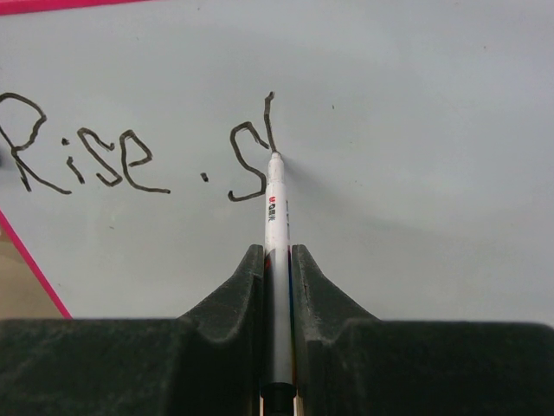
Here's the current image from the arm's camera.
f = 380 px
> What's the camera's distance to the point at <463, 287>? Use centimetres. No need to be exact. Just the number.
25
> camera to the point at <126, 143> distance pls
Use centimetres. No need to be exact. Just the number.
20
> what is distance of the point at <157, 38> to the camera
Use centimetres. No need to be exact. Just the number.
17
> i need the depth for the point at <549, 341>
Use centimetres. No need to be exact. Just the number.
3
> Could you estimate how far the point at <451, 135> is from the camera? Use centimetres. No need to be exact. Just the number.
19
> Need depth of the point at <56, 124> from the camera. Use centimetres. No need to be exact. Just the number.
19
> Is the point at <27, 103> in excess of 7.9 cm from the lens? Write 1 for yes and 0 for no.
1
